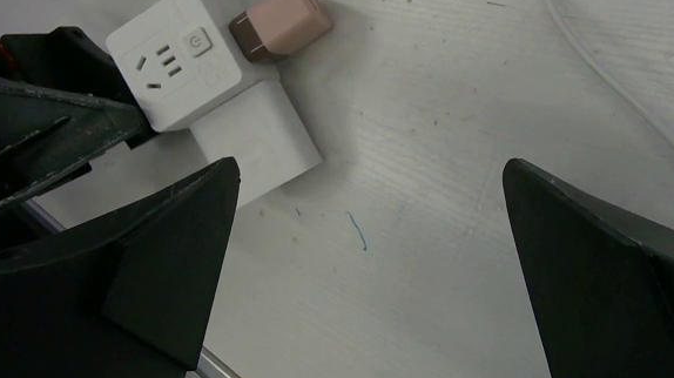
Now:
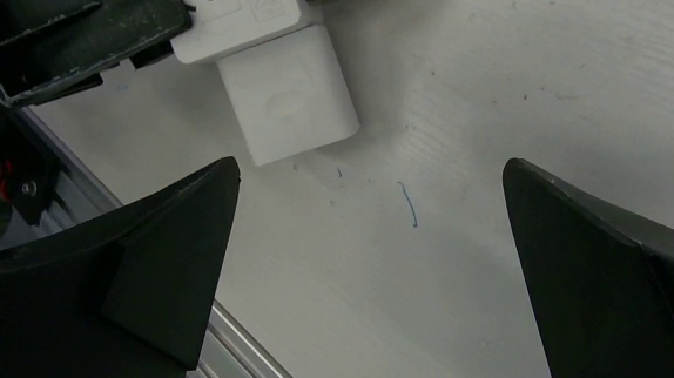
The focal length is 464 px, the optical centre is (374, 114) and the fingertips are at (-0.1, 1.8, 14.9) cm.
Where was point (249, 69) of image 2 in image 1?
[216, 126]
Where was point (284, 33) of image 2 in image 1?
[237, 91]
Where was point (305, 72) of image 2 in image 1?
[261, 121]
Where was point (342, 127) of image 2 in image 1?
[301, 163]
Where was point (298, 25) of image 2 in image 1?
[245, 82]
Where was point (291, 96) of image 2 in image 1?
[253, 143]
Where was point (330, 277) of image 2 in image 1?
[301, 308]
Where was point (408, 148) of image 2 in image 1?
[350, 181]
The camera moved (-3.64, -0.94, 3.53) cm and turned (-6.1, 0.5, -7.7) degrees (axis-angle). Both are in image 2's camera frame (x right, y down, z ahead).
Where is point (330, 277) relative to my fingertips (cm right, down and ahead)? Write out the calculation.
In image 1: (301, 308)
Lens distortion: small
With the camera's turn undone = (301, 308) rotated by (6.1, -0.5, 7.7) degrees = (278, 241)
Shift in x = 278 - 330 = -52 px
Pixels from centre = 278 - 374 = -96 px
Depth = (focal length · move right - pixels from centre · move ahead) / shift = (464 · (-3.64) - (-96) · 3.53) / (-52) = (-1688.96 - (-338.88)) / (-52) = -1350.08 / (-52) = 26.0 cm
Right of the camera = (x - centre x) · depth / focal length = (330 - 374) · 26.0 / 464 = -2.5 cm
Down from the camera = (y - centre y) · depth / focal length = (277 - 114) · 26.0 / 464 = 9.1 cm
Offset = (right, down, depth) - fingertips = (-2.5, 9.1, 26.0) - (-0.1, 1.8, 14.9) = (-2.4, 7.3, 11.1) cm
Would the fingertips close on that exact spot? no
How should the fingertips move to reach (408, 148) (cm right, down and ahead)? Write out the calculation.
In image 1: (350, 181)
Lens distortion: small
With the camera's turn undone = (350, 181) rotated by (6.1, -0.5, 7.7) degrees = (341, 127)
Shift in x = 341 - 408 = -67 px
Pixels from centre = 341 - 374 = -33 px
Depth = (focal length · move right - pixels from centre · move ahead) / shift = (464 · (-3.64) - (-33) · 3.53) / (-67) = (-1688.96 - (-116.49)) / (-67) = -1572.47 / (-67) = 23.5 cm
Right of the camera = (x - centre x) · depth / focal length = (408 - 374) · 23.5 / 464 = 1.7 cm
Down from the camera = (y - centre y) · depth / focal length = (148 - 114) · 23.5 / 464 = 1.7 cm
Offset = (right, down, depth) - fingertips = (1.7, 1.7, 23.5) - (-0.1, 1.8, 14.9) = (1.8, -0.1, 8.6) cm
Would the fingertips close on that exact spot? no
